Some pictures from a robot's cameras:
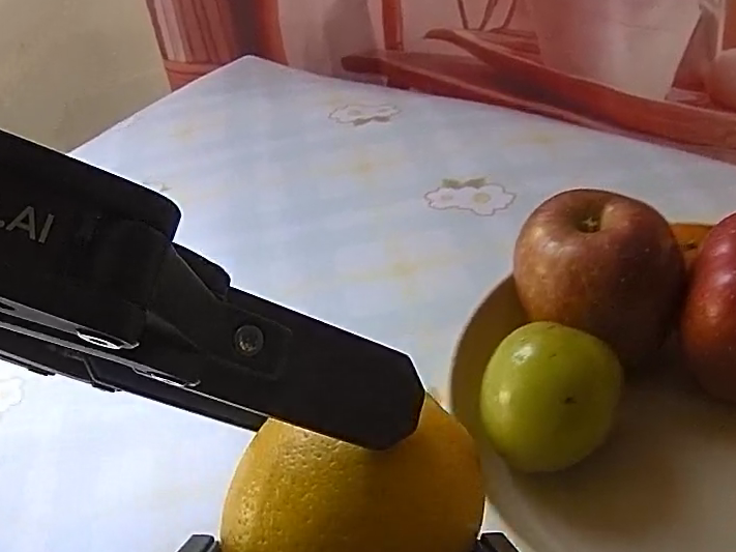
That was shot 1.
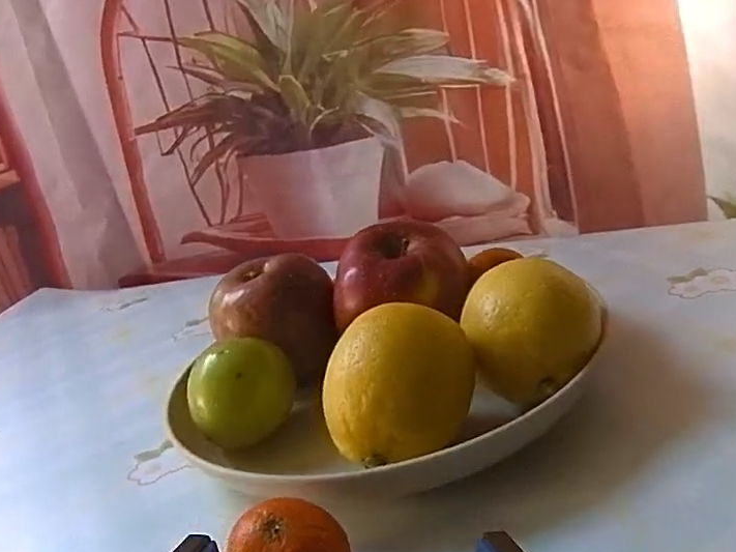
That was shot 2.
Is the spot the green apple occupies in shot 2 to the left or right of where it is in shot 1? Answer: left
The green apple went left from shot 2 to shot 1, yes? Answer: no
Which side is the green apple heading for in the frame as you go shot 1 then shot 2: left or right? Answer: left
